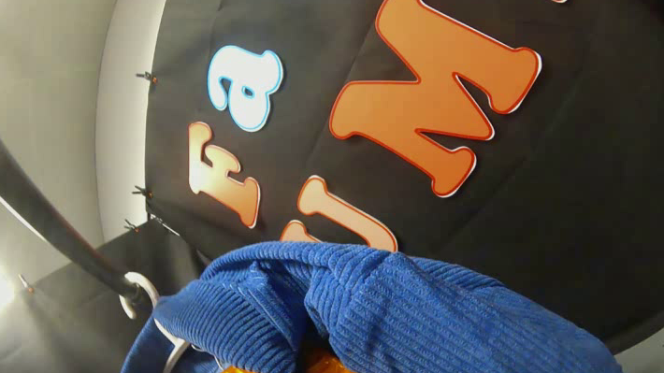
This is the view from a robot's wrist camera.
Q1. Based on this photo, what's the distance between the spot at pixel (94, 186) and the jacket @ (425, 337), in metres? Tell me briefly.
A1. That's roughly 2.460 metres.

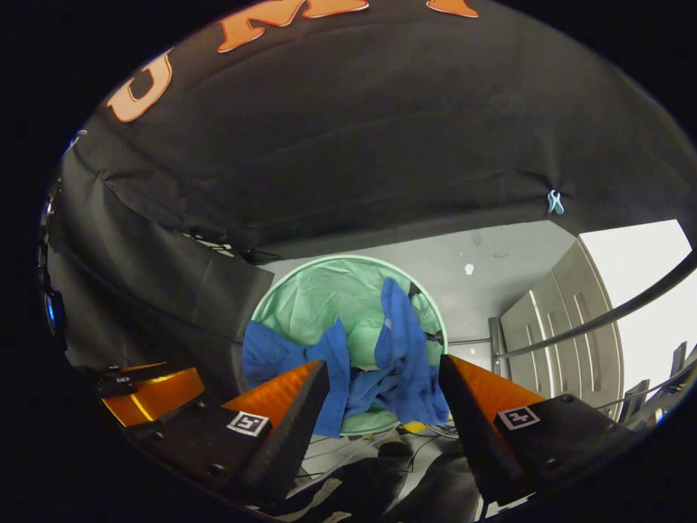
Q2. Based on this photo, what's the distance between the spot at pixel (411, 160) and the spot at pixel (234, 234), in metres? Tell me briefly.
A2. That's roughly 0.853 metres.

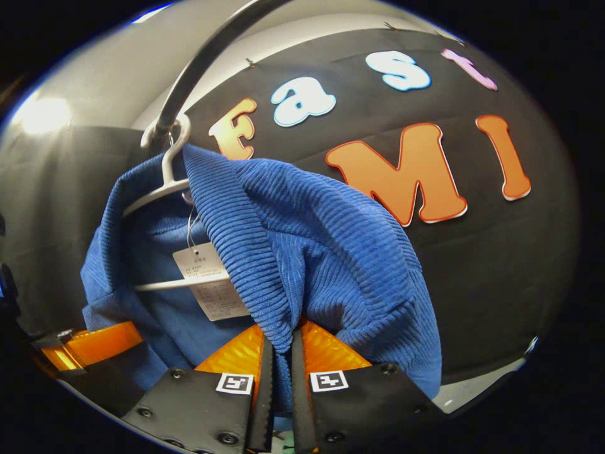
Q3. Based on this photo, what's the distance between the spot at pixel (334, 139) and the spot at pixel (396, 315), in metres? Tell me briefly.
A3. That's roughly 0.596 metres.

